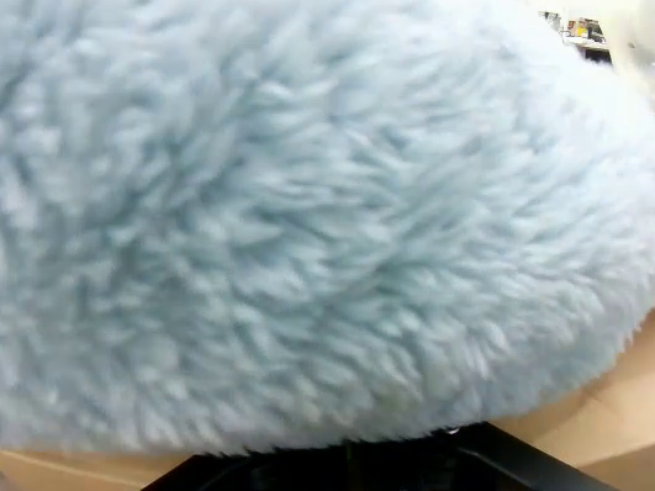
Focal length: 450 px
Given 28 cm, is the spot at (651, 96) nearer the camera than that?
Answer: no
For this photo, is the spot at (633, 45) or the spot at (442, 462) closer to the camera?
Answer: the spot at (442, 462)
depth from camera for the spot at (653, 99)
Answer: ~51.0 cm
